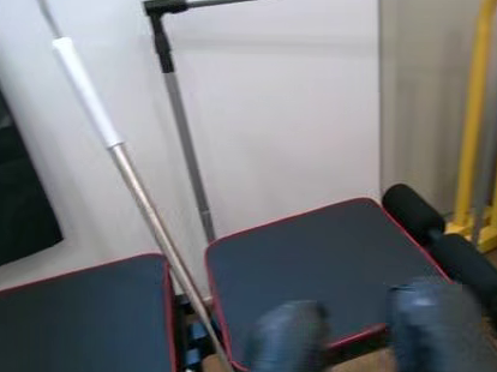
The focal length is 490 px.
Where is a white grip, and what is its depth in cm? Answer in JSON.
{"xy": [64, 49], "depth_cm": 55.8}
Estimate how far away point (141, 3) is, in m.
0.84
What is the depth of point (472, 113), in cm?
120.1
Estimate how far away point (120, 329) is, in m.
0.61
